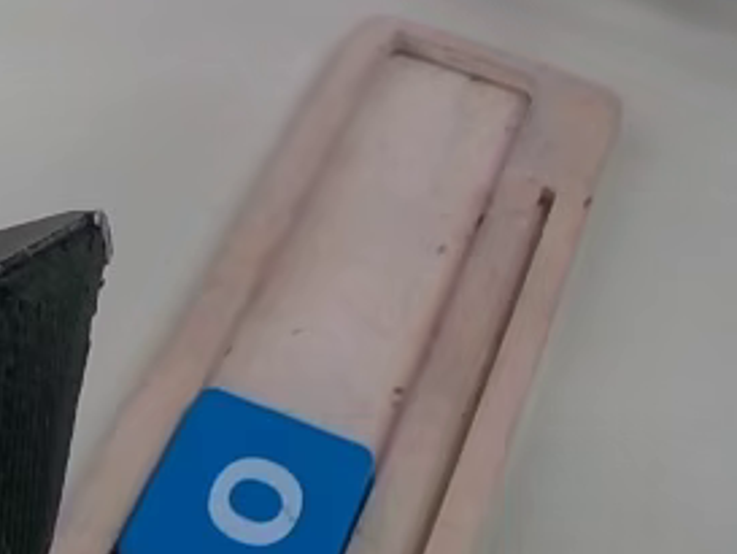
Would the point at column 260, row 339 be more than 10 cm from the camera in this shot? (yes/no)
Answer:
yes
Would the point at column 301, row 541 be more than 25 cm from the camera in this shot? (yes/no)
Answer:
no
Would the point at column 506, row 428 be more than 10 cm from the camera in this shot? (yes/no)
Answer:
yes
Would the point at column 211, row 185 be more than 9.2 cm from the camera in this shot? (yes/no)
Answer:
yes
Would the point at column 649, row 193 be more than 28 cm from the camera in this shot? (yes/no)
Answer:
no
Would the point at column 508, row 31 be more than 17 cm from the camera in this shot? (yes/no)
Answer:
yes
